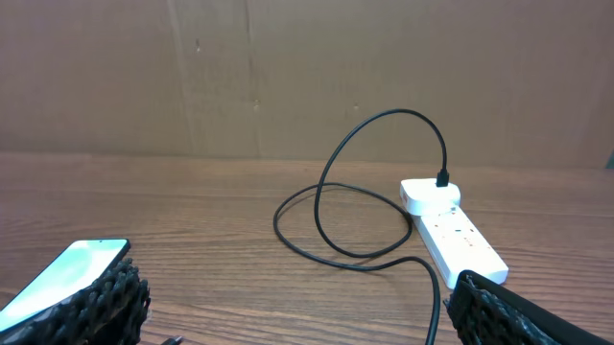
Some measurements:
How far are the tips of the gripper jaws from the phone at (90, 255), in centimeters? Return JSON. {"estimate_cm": 38.2}
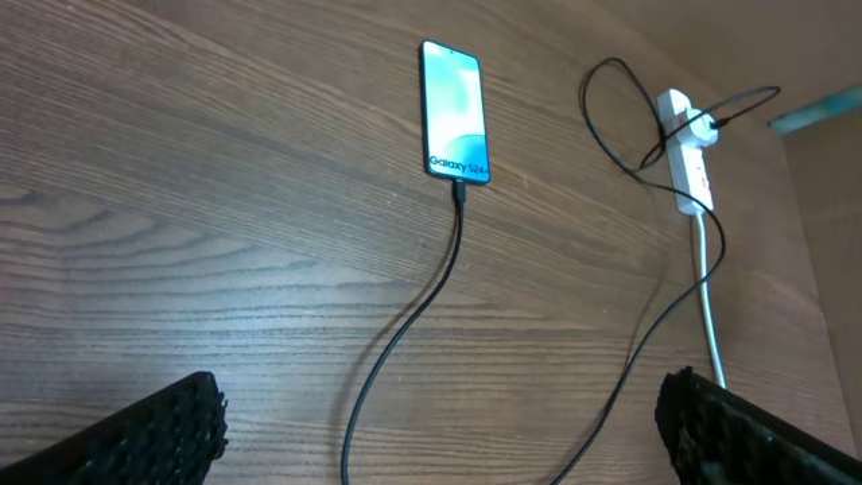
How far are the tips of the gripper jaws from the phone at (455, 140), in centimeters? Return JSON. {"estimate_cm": 38.4}
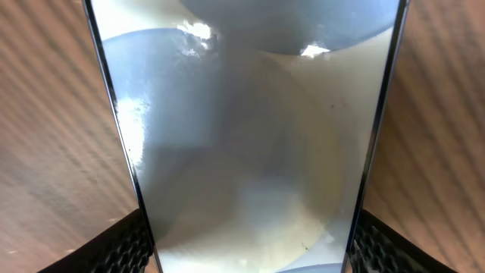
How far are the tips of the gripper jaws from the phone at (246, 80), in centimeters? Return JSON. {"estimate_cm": 5.5}
